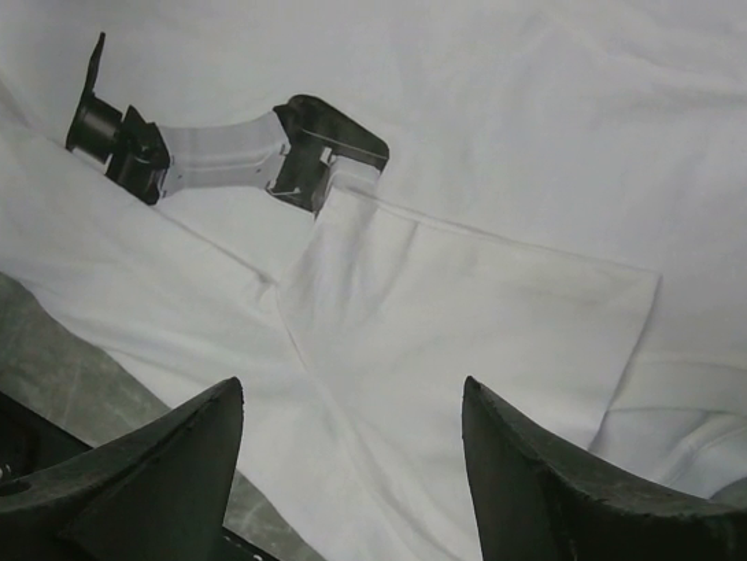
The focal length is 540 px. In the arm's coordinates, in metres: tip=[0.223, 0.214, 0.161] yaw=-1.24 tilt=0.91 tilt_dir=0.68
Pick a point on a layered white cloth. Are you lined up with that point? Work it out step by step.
Layered white cloth: at (611, 130)
Where the gripper would land if it went straight down: (475, 350)
Offset right in the image ≈ 0.065 m
Offset up in the image ≈ 0.107 m
Image right, in the arm's axes = (cos(yaw), sin(yaw)) = (cos(-1.24), sin(-1.24)) = (0.325, -0.946)
Image up, in the arm's axes = (-sin(yaw), cos(yaw)) = (0.946, 0.325)
Move = offset right · image right + offset up · image up = 0.065 · (0.325, -0.946) + 0.107 · (0.946, 0.325) = (0.122, -0.027) m
Goal = tip + move = (0.223, 0.214) + (0.122, -0.027) = (0.345, 0.187) m
Length of the move = √(0.122² + (-0.027)²) = 0.125 m
Lined up (within 0.02 m)? 0.125 ≥ 0.02, so no
